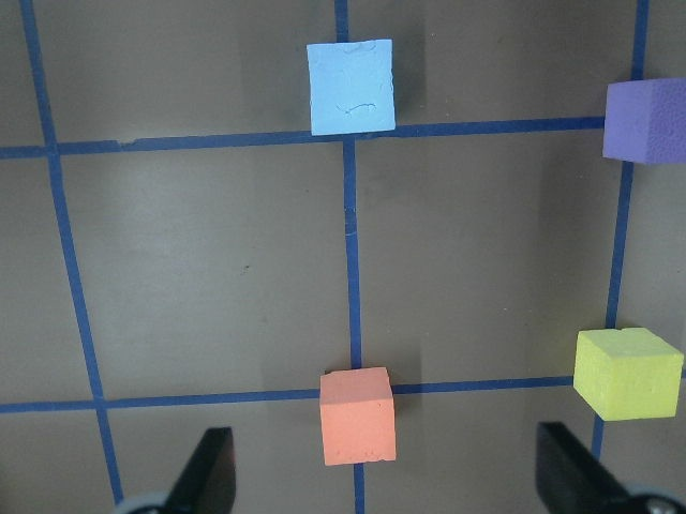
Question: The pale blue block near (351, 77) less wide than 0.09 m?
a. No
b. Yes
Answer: b.

